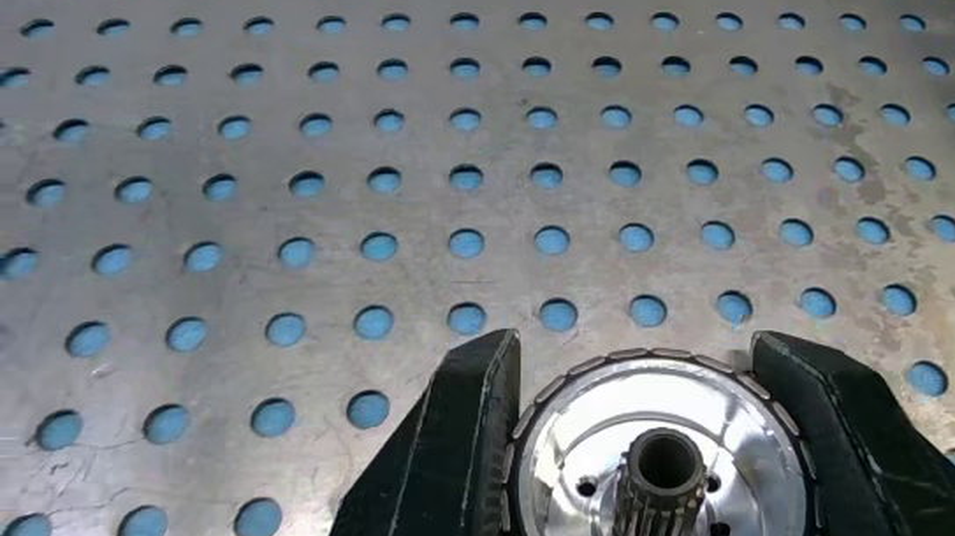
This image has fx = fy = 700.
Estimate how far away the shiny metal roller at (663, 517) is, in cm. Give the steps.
Actual span ≈ 3.4 cm
Edges: (509, 527), (813, 508)
Apparent span = √((813 - 509)² + (527 - 508)²) = 305 px
Depth = focal length · actual span / apparent span = 700 · 3.4 / 305 = 7.8 cm
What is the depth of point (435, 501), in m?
0.07
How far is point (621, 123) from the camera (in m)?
0.15
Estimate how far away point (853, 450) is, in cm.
7.2
